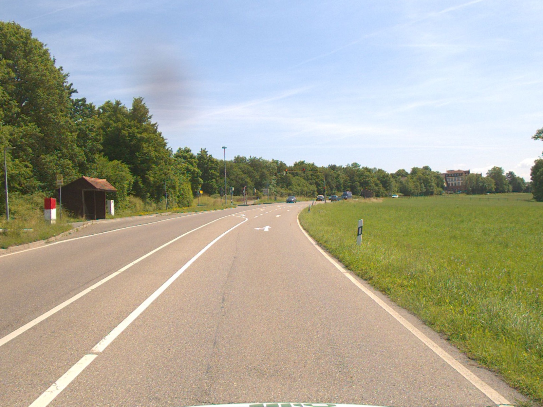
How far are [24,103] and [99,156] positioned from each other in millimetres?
14116

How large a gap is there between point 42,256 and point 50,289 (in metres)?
5.50

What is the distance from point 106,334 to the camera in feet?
20.4

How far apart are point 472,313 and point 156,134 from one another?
63088 millimetres

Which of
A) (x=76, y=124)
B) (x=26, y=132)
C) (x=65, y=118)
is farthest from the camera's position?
(x=76, y=124)

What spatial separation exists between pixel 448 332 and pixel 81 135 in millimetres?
45237

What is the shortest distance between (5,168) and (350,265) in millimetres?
24493

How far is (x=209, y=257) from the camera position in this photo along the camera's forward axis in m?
14.3

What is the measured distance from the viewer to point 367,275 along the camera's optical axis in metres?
11.0

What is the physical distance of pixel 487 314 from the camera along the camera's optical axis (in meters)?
6.58

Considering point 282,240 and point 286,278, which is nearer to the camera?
point 286,278

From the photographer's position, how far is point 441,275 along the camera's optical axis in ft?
29.2

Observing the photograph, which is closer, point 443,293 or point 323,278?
point 443,293

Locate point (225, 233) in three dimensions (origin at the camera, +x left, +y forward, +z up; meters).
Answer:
(2.05, 24.15, -1.28)

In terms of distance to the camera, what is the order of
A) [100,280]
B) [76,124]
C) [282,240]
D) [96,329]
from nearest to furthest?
[96,329] < [100,280] < [282,240] < [76,124]

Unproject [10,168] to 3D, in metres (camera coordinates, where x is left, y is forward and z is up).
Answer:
(14.58, 30.37, 1.85)

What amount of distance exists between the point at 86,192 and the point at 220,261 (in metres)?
34.5

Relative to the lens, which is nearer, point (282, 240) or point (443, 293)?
point (443, 293)

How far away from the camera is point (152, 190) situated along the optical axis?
2630 inches

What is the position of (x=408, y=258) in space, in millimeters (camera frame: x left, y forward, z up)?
(-2742, 11010, -1046)

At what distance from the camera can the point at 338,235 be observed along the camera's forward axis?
64.1 feet

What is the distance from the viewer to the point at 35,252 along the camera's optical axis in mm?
15050

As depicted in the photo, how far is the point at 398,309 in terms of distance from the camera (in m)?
7.66
